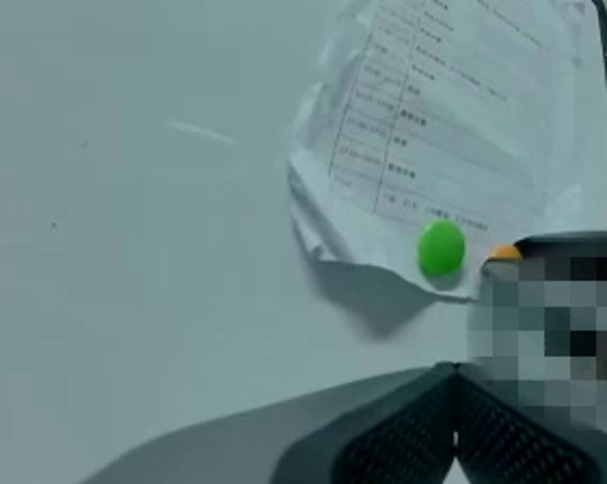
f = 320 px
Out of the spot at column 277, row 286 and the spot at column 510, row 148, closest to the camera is the spot at column 277, row 286.
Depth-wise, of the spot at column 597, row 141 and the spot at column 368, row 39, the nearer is the spot at column 368, row 39.
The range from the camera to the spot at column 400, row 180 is 16.2 centimetres.
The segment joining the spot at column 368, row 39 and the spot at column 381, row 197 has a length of 9.0 centimetres.
